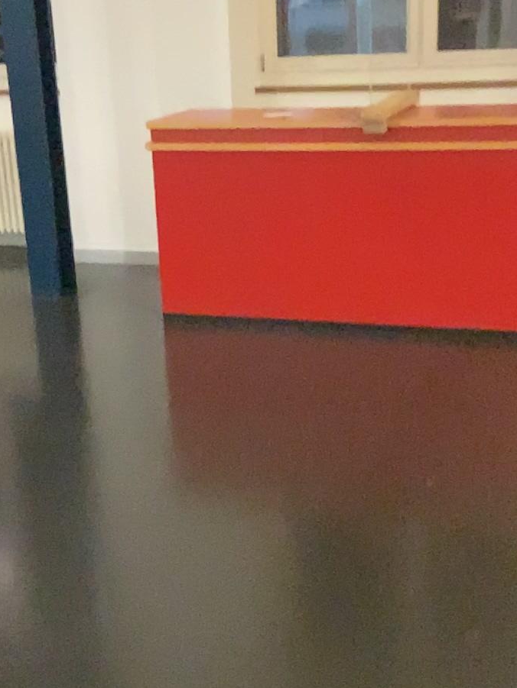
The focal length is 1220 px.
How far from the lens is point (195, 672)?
266 centimetres

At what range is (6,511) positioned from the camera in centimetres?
352

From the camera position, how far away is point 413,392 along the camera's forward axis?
439 cm

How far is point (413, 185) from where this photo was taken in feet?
16.4

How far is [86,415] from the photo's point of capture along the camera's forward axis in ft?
14.0

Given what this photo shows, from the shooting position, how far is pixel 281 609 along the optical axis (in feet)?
9.55

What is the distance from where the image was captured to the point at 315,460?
3800 mm

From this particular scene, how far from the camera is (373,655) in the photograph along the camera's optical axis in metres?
2.70

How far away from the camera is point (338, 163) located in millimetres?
4997

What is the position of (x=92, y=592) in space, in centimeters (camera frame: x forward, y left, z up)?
(303, 42, -63)
